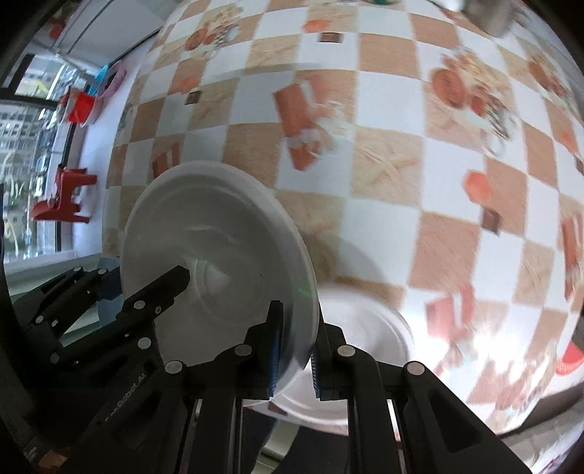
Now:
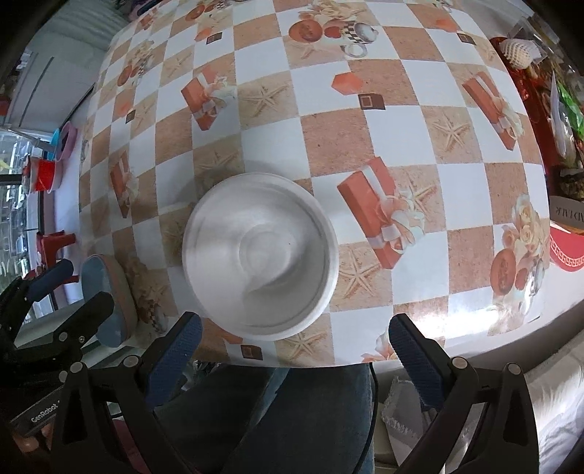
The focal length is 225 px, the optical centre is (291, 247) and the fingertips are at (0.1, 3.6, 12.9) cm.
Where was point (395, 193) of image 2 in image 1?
[468, 324]
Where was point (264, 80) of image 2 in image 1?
[392, 136]
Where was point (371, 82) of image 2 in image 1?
[498, 196]
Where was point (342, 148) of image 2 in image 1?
[447, 266]
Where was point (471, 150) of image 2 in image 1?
[540, 295]
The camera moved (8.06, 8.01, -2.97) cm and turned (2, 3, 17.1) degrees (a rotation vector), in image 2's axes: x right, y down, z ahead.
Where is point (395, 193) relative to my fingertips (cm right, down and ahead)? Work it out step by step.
Same point in image 1: (468, 324)
Lens distortion: too large to triangulate
Depth by eye ≈ 19.6 cm
Right of the camera ≈ 10.0 cm
Down from the camera ≈ -5.2 cm
From the fingertips = (right, down, depth) - fingertips = (10.0, -5.2, 19.6) - (0.1, 3.6, 12.9) = (9.9, -8.8, 6.7) cm
Between the fingers? no
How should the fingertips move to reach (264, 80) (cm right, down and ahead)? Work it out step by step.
Same point in image 1: (392, 136)
Lens distortion: too large to triangulate
Depth by eye ≈ 20.6 cm
Right of the camera ≈ -3.1 cm
Down from the camera ≈ -19.4 cm
From the fingertips = (right, down, depth) - fingertips = (-3.1, -19.4, 20.6) - (0.1, 3.6, 12.9) = (-3.2, -23.0, 7.7) cm
Between the fingers? no
